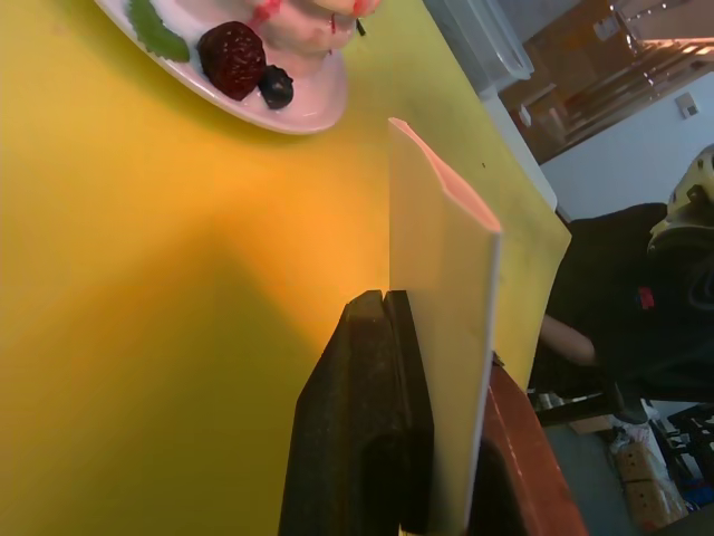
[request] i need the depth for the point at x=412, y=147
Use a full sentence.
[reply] The point at x=412, y=147 lies at roughly 7 cm from the camera.
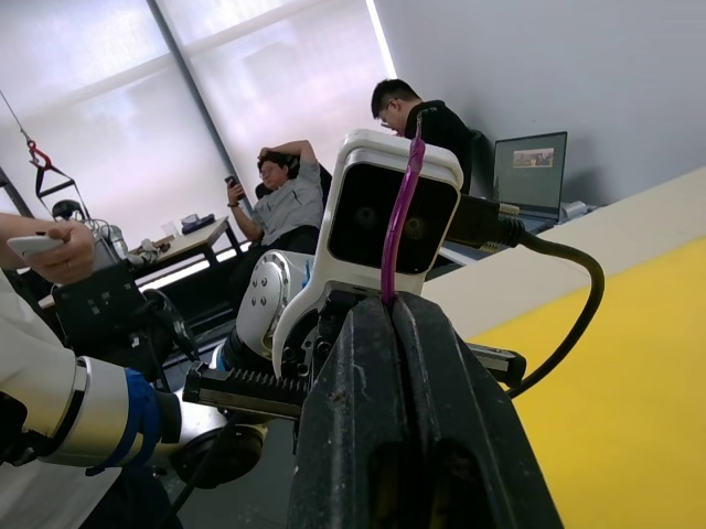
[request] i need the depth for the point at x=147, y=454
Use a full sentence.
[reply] The point at x=147, y=454 lies at roughly 30 cm from the camera.
